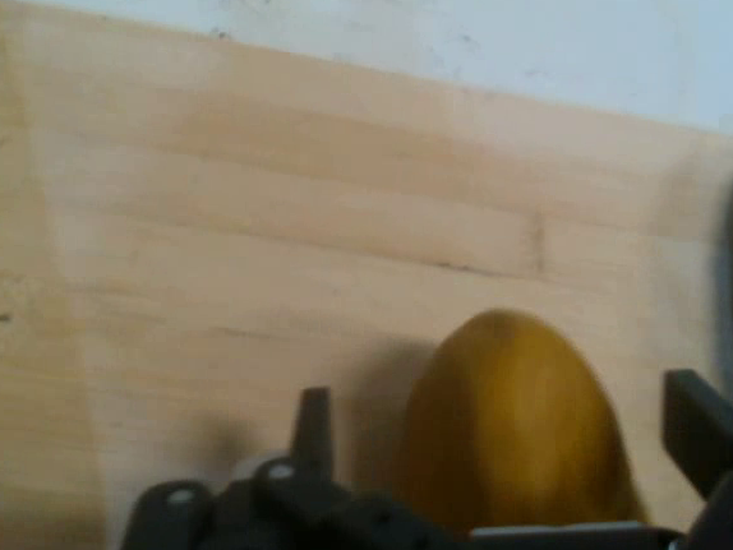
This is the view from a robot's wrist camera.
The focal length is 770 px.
<question>Need depth of the mango at pixel <511, 417> from the camera. Report lengths in mm.</question>
<answer>172 mm</answer>
<question>Need depth of the point at <188, 50> from the camera. Report lengths in mm.</question>
<answer>260 mm</answer>
<question>Need depth of the point at <187, 371> from the camera. Report lengths in mm.</question>
<answer>226 mm</answer>
<question>Need depth of the point at <531, 74> from the camera. Report lengths in mm.</question>
<answer>286 mm</answer>
